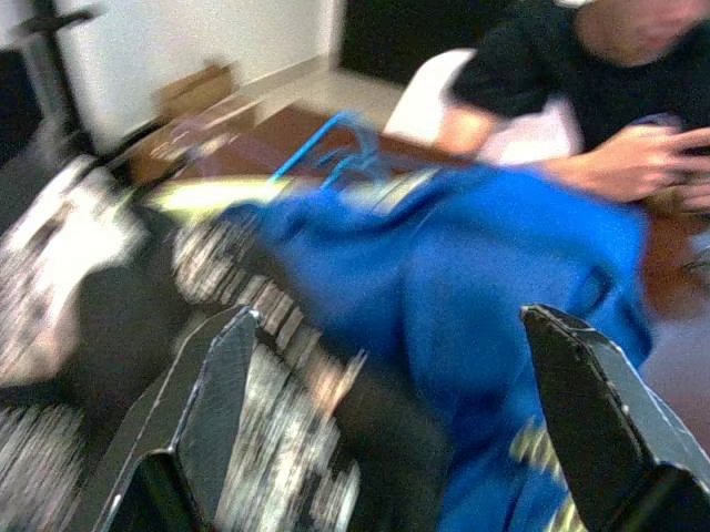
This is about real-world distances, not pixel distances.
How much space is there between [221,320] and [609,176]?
0.548 m

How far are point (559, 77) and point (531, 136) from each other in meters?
0.091

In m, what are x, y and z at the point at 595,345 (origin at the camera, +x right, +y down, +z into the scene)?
(0.043, 0.015, 0.083)

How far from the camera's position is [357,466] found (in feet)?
0.490

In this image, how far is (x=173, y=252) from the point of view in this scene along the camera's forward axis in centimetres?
19.3

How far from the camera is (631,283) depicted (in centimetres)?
17.9

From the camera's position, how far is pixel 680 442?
65 millimetres

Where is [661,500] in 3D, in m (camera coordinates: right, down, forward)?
(0.043, 0.034, 0.065)

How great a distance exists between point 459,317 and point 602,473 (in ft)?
0.316

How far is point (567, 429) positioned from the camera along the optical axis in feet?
0.284

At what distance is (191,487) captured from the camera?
68mm

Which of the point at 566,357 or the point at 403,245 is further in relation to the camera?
the point at 403,245

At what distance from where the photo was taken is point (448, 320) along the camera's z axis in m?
0.170

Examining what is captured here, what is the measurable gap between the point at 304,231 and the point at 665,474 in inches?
7.08

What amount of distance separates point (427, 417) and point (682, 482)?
0.352 feet

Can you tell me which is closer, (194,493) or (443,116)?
(194,493)

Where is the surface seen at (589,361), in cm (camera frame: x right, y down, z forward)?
(4.1, 1.7, 8.0)

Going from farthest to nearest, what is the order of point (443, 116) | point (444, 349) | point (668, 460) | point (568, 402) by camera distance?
point (443, 116) → point (444, 349) → point (568, 402) → point (668, 460)

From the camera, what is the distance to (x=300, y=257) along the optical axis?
0.689 ft

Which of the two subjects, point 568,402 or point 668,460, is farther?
point 568,402

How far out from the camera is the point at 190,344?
0.086 m

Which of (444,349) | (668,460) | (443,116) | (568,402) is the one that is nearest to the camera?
(668,460)
